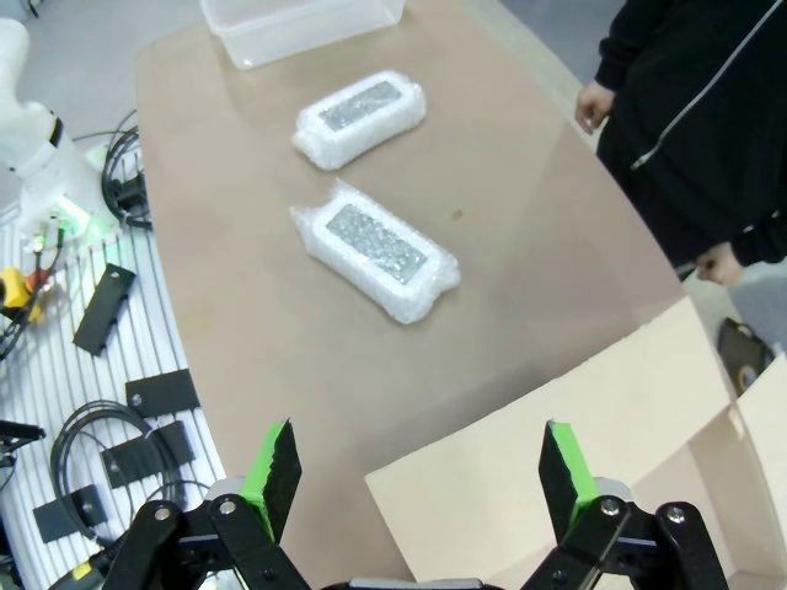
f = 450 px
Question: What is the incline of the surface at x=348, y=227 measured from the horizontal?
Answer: Approx. 0 degrees.

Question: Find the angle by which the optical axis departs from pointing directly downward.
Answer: Approx. 21 degrees.

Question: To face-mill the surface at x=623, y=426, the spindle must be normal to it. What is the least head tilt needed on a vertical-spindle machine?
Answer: Approx. 9 degrees.

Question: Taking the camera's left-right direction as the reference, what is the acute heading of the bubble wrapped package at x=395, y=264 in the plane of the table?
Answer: Approx. 39 degrees.

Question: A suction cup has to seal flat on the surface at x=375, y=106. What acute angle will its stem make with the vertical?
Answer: Approx. 5 degrees.

